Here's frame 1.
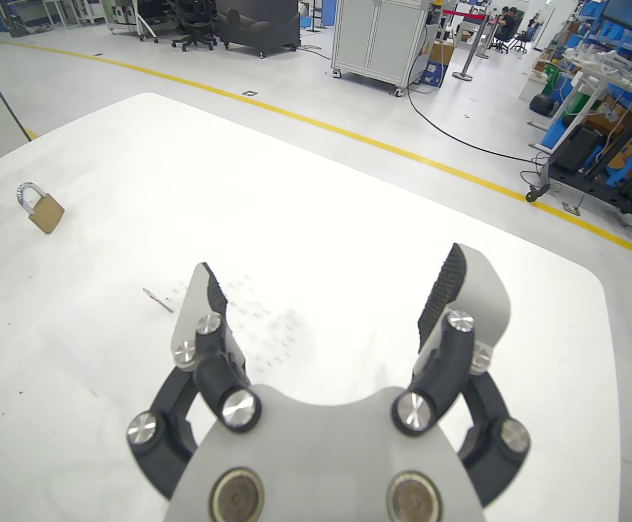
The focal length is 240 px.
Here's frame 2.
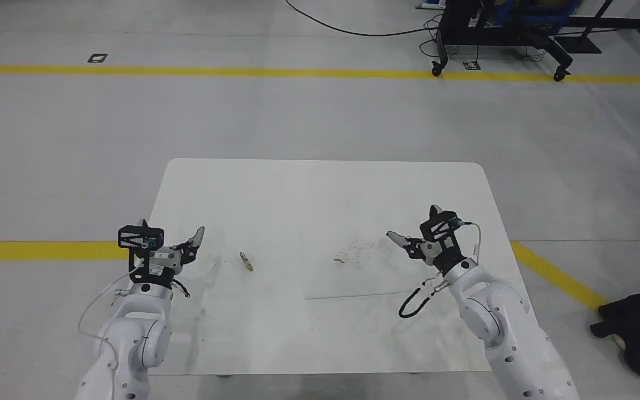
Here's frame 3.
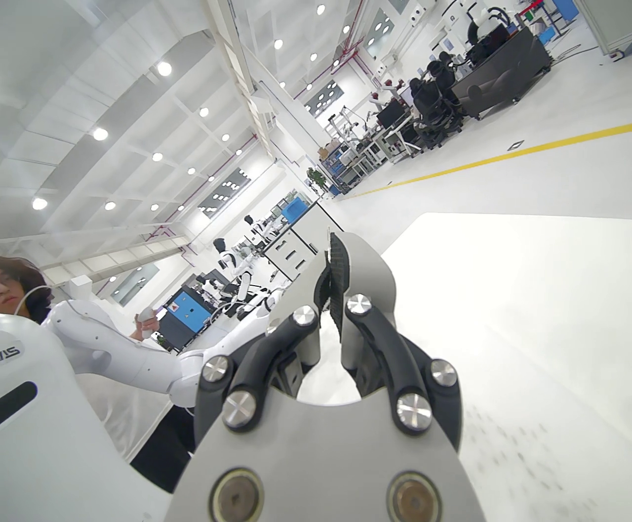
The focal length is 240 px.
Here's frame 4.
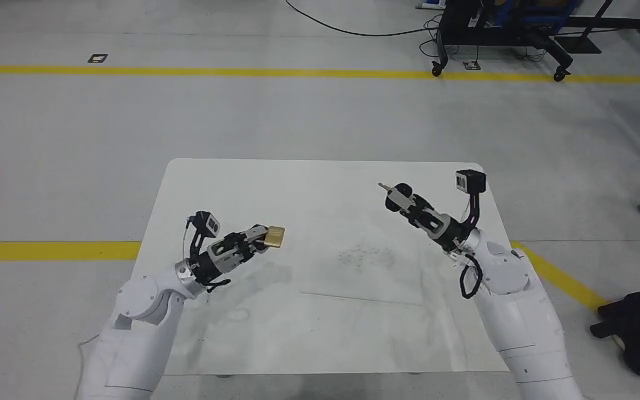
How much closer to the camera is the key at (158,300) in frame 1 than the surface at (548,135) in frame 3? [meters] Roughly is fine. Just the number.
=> 1.6
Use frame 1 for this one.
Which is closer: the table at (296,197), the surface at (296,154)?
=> table at (296,197)
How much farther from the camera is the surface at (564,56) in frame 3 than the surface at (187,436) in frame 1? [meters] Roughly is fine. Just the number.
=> 2.7
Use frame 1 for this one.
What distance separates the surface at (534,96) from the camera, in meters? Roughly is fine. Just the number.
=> 3.1
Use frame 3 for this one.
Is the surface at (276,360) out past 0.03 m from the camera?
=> Yes.
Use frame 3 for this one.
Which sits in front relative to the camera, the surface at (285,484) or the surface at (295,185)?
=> surface at (285,484)
